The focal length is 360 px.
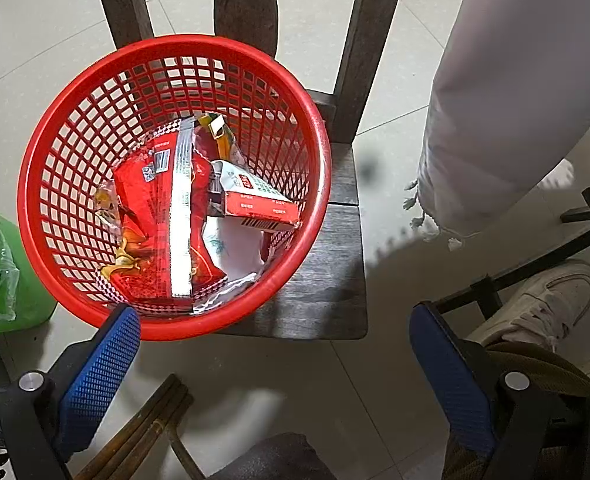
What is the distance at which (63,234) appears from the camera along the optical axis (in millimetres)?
224

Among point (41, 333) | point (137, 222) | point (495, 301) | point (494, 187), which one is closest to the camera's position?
point (137, 222)

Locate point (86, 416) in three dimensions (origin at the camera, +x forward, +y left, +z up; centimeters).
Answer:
(7.0, 4.9, -4.4)

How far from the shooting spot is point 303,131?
22.6 cm

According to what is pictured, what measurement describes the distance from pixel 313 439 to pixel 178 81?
601mm

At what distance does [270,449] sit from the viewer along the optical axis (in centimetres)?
20.9

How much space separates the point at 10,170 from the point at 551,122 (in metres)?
0.913

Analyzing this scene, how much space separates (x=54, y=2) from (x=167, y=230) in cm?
109.3

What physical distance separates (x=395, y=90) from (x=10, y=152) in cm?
90.6

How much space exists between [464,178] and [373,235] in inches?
16.46

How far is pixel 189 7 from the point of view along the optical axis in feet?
2.441

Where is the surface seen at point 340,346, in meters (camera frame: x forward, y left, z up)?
(0.623, -0.081, -0.190)

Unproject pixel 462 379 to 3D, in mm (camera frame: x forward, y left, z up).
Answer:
(78, -41, -35)

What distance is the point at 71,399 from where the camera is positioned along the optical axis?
65mm

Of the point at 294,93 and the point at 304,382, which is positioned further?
the point at 304,382

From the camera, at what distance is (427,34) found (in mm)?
792

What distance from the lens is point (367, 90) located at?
336mm

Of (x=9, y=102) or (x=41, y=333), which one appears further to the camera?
(x=9, y=102)

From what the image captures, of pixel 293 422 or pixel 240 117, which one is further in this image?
pixel 293 422

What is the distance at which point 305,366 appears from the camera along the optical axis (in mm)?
611

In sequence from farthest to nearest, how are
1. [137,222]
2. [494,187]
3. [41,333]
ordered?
[41,333]
[494,187]
[137,222]

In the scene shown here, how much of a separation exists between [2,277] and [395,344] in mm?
646

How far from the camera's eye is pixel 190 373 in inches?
23.09
